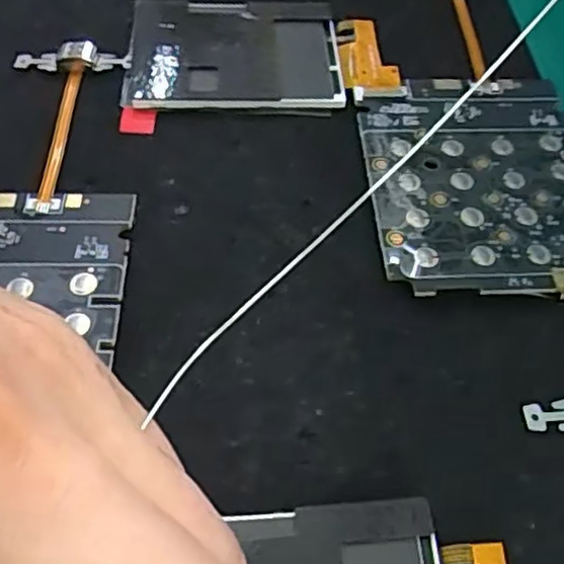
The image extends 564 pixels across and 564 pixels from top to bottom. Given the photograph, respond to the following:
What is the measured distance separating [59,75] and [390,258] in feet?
0.368

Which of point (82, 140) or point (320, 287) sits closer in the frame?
point (320, 287)

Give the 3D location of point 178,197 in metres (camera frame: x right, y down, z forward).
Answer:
(-0.027, -0.022, 0.184)

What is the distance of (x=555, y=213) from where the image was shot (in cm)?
18.0

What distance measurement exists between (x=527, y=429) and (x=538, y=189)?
68 mm

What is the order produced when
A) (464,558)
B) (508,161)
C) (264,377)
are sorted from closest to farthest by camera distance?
(464,558)
(264,377)
(508,161)

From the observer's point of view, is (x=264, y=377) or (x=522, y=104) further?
(x=522, y=104)

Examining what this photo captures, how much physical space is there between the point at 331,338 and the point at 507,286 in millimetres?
45

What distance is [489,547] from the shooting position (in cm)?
13.2

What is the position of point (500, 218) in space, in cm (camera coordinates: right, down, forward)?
(5.6, -1.6, 17.8)

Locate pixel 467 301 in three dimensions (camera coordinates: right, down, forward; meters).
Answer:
(0.044, 0.005, 0.166)

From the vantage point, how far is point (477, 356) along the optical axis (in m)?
0.158

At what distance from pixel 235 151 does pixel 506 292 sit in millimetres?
83

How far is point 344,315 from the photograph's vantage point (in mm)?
165

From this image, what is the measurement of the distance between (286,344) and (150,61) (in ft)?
0.327

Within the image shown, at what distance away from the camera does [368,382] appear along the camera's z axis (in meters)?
0.156

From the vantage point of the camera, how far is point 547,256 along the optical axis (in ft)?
0.562

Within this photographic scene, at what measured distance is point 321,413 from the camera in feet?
0.496

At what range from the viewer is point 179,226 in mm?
181

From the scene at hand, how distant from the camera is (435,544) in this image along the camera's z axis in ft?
0.435

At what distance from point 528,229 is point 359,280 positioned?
1.82 inches

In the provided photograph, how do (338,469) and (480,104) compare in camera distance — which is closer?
(338,469)

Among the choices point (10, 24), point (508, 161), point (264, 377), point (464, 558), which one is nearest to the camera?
point (464, 558)
